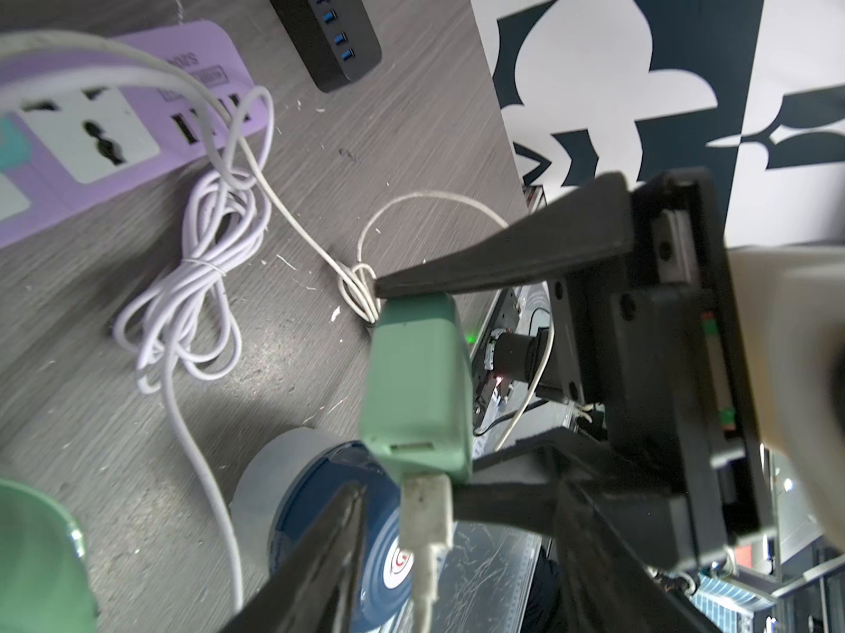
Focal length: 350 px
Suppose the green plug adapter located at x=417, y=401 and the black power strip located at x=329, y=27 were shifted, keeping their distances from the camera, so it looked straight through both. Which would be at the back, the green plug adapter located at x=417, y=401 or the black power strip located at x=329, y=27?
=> the black power strip
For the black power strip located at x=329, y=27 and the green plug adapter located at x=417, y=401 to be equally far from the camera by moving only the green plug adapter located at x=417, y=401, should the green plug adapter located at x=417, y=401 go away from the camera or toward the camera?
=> away from the camera
